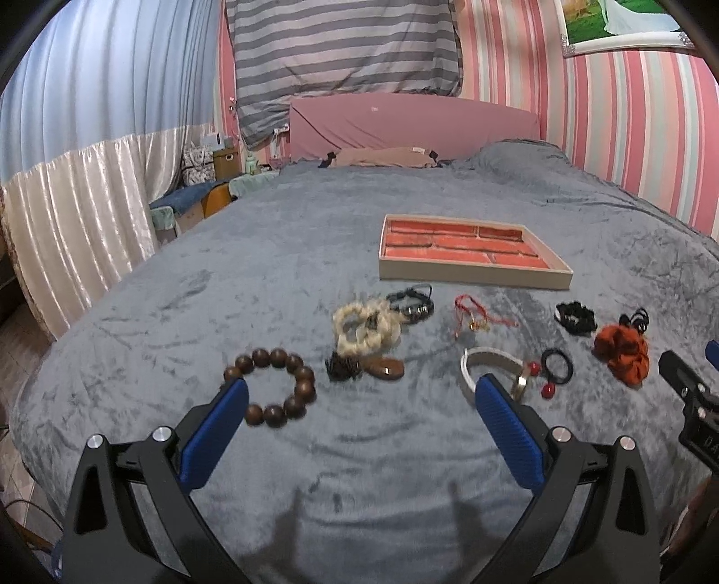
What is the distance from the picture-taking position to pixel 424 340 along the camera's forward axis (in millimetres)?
302

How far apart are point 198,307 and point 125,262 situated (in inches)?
51.48

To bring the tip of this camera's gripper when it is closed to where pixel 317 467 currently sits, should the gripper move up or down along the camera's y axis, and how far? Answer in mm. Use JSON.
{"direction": "down", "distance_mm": 98}

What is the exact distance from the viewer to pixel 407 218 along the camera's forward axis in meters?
0.59

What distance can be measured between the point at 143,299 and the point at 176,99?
1974 millimetres

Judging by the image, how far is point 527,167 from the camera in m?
1.14

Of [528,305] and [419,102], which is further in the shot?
[419,102]

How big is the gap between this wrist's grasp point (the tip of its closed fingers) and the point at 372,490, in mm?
111

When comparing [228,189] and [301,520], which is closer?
[301,520]

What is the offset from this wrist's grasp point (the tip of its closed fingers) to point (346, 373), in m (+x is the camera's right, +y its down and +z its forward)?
(-0.013, 0.041, 0.130)

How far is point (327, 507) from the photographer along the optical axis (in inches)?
5.96

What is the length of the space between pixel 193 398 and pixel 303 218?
571 millimetres

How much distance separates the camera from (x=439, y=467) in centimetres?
17.3

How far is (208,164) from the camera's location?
5.758 ft

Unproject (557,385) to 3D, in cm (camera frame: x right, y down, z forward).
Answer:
(21.2, 9.7, 23.1)

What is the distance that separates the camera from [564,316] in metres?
0.31

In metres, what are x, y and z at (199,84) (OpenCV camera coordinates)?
(-1.372, -1.792, 1.538)

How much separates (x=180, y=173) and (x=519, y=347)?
7.722 ft

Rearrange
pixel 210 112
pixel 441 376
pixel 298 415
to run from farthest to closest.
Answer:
pixel 210 112 → pixel 441 376 → pixel 298 415

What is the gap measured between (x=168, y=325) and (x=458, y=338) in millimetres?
391

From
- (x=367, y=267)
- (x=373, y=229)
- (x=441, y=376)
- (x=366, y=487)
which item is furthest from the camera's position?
(x=373, y=229)

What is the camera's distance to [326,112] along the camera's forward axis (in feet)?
5.77

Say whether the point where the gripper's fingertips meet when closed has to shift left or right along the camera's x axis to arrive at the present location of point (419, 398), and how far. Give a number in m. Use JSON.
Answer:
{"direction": "right", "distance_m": 0.055}

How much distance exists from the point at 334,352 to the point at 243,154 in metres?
2.39

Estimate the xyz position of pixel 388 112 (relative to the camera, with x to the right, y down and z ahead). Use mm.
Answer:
(207, -1358, 1729)

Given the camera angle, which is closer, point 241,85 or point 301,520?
point 301,520

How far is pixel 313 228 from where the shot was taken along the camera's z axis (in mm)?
634
